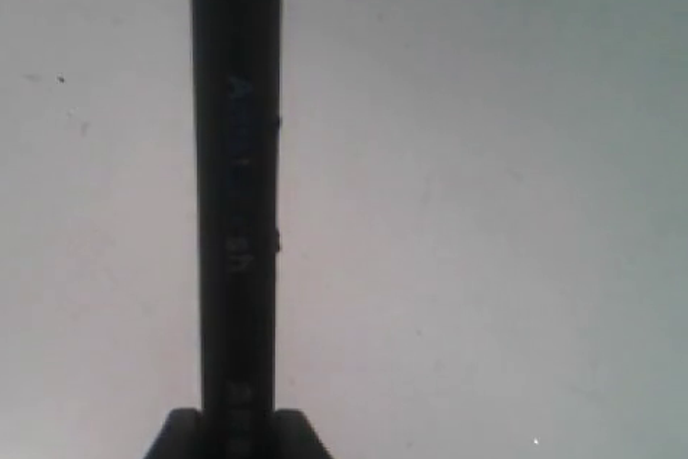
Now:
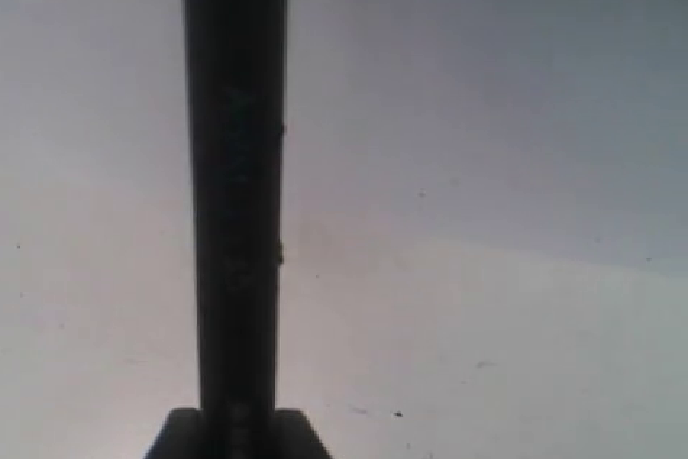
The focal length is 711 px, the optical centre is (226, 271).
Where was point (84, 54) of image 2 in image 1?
out of view
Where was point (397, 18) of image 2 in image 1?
out of view
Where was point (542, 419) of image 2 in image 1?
[161, 84]
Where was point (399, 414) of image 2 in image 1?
[64, 86]
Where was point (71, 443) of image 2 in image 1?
out of view
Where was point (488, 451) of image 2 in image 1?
[127, 120]
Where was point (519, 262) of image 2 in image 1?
out of view
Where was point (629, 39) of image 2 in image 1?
out of view
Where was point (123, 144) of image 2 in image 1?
out of view
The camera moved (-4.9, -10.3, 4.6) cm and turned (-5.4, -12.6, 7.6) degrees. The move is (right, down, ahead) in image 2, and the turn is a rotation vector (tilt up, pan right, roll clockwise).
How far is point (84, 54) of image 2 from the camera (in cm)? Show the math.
Same point in image 1: out of view, so can't triangulate
Depth ≈ 14.0 cm
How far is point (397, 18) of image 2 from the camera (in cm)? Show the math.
Same point in image 1: out of view, so can't triangulate
Depth ≈ 11.7 cm
